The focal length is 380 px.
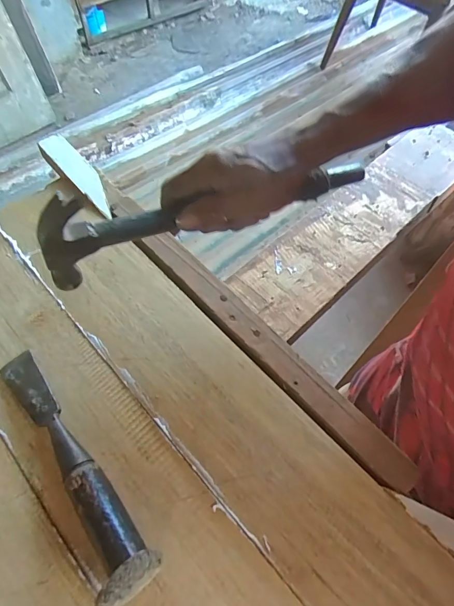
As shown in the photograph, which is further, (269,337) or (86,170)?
(86,170)

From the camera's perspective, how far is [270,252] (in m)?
0.494

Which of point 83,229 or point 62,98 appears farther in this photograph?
point 62,98

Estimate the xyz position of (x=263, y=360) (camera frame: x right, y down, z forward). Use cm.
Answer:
(3.7, 5.8, 38.6)

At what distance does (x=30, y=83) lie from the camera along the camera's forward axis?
6.071ft

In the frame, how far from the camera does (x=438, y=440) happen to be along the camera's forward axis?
0.324 m

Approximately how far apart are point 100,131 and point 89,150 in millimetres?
97

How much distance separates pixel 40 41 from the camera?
2057 mm

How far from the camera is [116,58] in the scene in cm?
240.5

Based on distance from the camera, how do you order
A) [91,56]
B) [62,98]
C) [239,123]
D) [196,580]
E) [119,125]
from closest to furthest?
1. [196,580]
2. [119,125]
3. [239,123]
4. [62,98]
5. [91,56]

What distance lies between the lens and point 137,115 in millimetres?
1601

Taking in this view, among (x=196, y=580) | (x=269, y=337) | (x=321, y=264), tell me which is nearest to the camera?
(x=196, y=580)

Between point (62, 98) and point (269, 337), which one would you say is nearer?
point (269, 337)

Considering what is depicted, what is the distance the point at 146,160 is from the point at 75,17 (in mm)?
1373

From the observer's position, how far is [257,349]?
1.285ft

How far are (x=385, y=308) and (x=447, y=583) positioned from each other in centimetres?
130.8

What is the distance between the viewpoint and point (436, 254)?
1.474 m

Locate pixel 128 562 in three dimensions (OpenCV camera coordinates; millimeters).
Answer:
(-68, 179, 264)

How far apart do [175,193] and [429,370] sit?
263 mm

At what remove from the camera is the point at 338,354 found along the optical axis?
1.343m

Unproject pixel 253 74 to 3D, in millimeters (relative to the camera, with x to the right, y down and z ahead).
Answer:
(129, -1105, 1855)

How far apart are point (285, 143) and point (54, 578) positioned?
400 millimetres

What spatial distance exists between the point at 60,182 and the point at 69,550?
1.442ft
